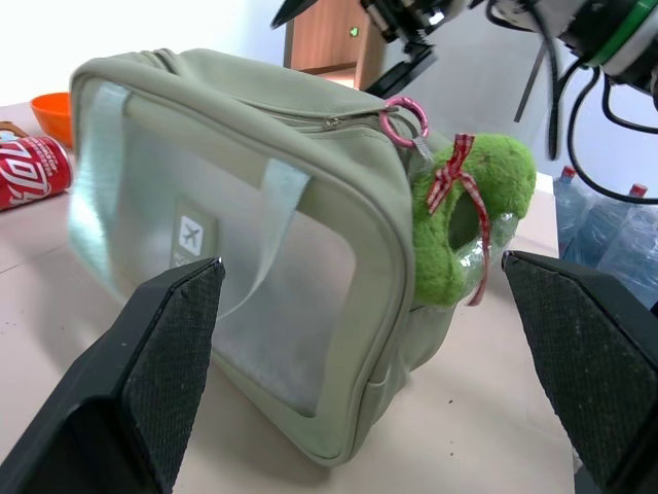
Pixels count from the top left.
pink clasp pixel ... (403, 110)
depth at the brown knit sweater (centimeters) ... no brown knit sweater in view
